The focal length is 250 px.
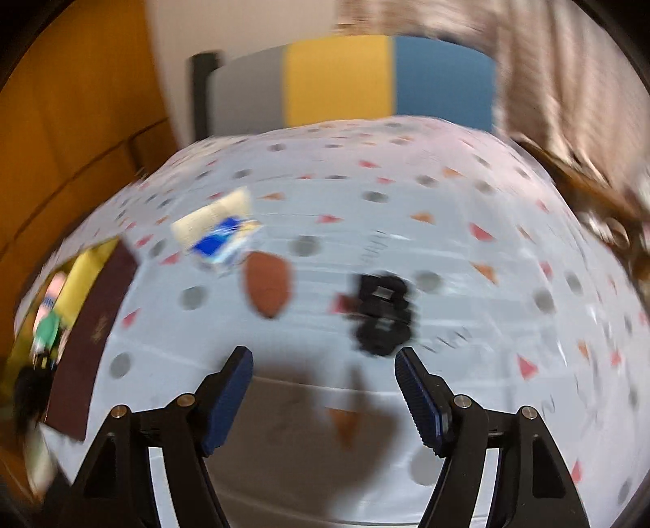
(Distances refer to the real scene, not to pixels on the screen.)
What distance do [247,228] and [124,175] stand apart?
121.2 cm

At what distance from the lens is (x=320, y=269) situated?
0.256 meters

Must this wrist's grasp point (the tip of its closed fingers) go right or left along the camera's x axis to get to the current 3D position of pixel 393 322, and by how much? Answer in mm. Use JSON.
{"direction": "right", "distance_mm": 53}

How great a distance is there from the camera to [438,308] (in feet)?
0.698

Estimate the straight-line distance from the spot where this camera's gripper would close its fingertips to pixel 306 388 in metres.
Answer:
0.064

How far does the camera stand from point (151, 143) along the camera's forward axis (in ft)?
3.227

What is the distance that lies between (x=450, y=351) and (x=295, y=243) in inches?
7.86

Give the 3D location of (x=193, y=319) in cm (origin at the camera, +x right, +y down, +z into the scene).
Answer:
(-12.8, 3.6, 22.3)

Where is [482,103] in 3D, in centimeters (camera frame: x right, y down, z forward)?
(54.0, -60.7, 54.7)

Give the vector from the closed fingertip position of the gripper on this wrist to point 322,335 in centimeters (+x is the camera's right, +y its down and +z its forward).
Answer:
(-0.1, 0.7, 7.7)

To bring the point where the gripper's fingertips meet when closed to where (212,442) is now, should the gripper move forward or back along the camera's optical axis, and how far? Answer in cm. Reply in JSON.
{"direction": "back", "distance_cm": 6.9}

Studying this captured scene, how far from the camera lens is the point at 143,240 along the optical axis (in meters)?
0.332

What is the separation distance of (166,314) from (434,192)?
392 millimetres

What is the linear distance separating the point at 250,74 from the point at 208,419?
1.075 metres

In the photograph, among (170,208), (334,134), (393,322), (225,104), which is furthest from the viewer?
(225,104)

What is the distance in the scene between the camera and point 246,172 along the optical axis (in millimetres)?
472

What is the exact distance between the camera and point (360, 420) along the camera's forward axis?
156 mm

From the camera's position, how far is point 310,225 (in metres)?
0.307

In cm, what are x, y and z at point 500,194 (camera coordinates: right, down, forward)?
(27.7, -13.9, 30.0)

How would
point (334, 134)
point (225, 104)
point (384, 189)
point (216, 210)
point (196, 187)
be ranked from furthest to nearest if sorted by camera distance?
1. point (225, 104)
2. point (334, 134)
3. point (196, 187)
4. point (384, 189)
5. point (216, 210)

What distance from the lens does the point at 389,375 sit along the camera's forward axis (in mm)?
177

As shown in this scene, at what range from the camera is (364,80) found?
2.036 feet

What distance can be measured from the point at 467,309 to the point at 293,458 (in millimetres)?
195

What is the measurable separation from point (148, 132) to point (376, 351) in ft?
5.031

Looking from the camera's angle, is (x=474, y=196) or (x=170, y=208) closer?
(x=474, y=196)

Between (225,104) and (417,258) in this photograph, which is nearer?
(417,258)
